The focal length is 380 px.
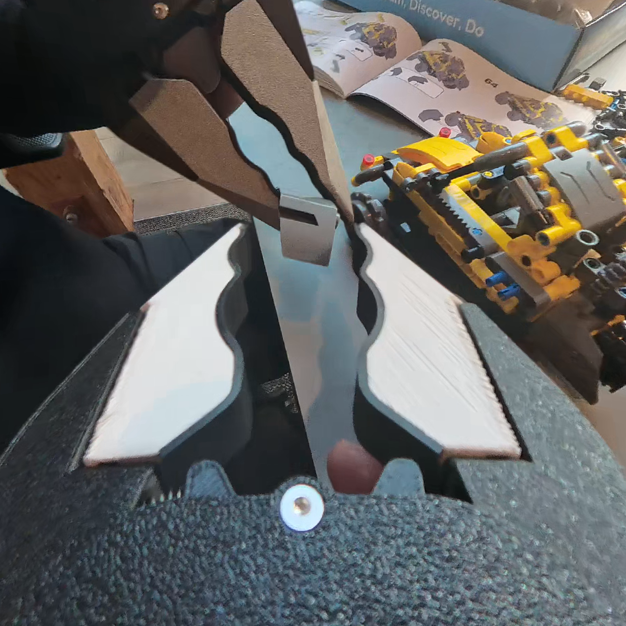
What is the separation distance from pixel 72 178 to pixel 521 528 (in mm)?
1098

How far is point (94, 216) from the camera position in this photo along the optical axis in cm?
98.8

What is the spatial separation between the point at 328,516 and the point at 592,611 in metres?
0.031

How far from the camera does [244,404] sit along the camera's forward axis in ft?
0.244

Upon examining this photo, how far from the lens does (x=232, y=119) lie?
0.319 meters

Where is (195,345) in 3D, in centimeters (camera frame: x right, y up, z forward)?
(-2.6, -0.6, 8.4)

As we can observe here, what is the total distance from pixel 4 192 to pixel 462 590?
11.45 inches

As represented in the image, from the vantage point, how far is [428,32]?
0.372 meters

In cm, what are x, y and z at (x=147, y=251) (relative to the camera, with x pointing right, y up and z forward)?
(-16.3, 6.4, 35.9)

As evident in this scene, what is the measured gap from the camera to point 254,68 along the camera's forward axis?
142mm

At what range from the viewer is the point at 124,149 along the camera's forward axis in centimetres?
134.7

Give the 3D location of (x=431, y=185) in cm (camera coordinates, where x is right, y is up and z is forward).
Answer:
(6.2, 6.9, 19.2)

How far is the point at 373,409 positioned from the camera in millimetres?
73

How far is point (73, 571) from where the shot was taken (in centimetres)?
4.9

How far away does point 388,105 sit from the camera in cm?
30.6
